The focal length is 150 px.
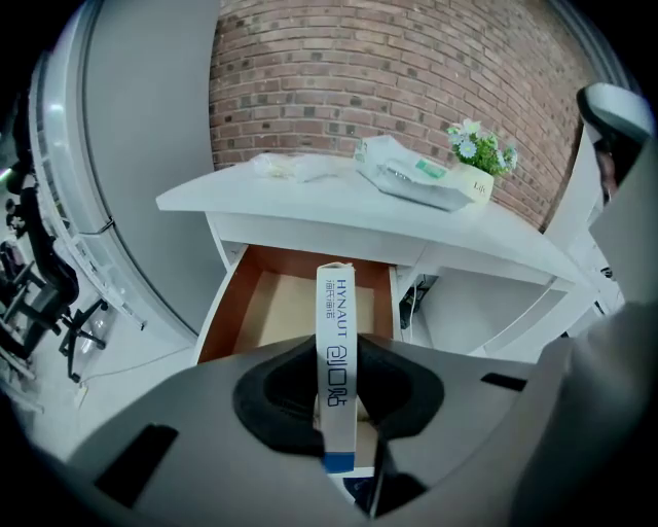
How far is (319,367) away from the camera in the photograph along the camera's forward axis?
8.1 cm

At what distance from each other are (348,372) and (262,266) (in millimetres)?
327

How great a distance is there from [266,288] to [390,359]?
33.5 cm

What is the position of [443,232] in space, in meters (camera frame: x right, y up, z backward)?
(0.099, 0.026, -0.115)

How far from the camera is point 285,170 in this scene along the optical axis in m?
0.16

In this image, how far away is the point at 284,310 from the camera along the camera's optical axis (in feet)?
1.05

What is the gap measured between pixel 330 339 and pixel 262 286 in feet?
1.01

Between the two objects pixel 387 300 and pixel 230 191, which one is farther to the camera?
pixel 387 300

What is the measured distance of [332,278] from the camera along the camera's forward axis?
9.3 cm

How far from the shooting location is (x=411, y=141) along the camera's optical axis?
49.4 centimetres

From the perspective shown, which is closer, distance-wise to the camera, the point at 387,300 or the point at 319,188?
the point at 319,188

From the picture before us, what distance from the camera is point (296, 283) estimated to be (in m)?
0.36

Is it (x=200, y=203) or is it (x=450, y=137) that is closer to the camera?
(x=200, y=203)

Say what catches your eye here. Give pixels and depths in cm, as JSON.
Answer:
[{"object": "open desk drawer", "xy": [272, 308], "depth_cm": 32.1}]

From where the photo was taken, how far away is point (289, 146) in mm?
547

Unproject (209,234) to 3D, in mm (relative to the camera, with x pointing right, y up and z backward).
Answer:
(-557, 128, -608)

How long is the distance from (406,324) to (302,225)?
941 millimetres

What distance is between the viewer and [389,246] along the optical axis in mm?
188
